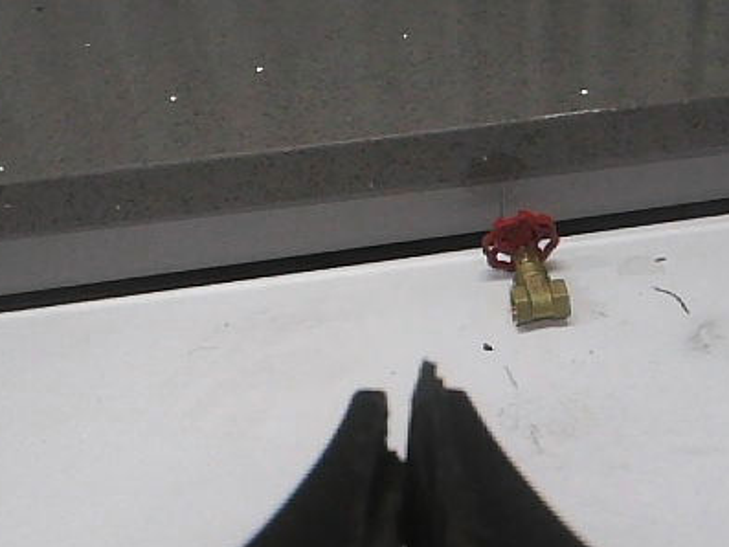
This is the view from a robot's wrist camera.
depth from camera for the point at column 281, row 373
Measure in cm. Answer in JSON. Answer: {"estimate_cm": 54.9}
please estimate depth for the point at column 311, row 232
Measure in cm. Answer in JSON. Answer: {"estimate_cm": 62.9}
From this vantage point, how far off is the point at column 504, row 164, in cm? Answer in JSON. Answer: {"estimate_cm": 60.5}
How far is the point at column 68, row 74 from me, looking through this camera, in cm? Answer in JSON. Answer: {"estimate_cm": 74.9}
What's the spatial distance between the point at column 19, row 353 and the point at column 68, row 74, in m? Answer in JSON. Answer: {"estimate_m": 0.264}
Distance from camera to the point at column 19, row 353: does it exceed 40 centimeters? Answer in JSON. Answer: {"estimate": true}
